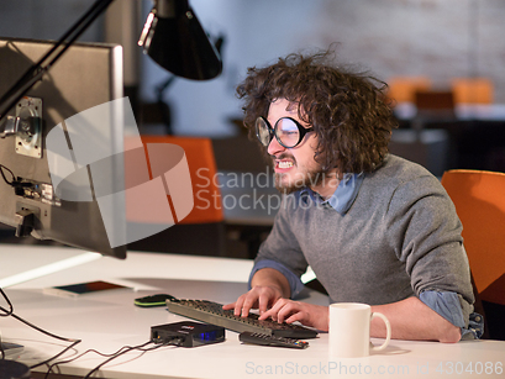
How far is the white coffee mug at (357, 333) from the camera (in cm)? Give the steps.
Opposite edges: (328, 330), (391, 330)
Physical size: about 12.6 cm
Size in pixels = 391 - 328 = 63 px
Focal length: about 1410 px
Depth = focal length * physical size / size in pixels = 1410 * 12.6 / 63 = 282.0 cm
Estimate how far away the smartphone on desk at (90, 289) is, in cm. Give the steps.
Opposite edges: (48, 294), (121, 285)
Physical size: about 17.8 cm
Size in pixels = sqrt((121 - 48)^2 + (294 - 285)^2) = 74 px
Depth = focal length * physical size / size in pixels = 1410 * 17.8 / 74 = 339.2 cm
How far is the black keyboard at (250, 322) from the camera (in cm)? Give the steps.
Opposite edges: (166, 300), (310, 338)
Physical size: about 32.0 cm
Size in pixels = sqrt((310 - 166)^2 + (338 - 300)^2) = 149 px
Depth = focal length * physical size / size in pixels = 1410 * 32.0 / 149 = 302.8 cm
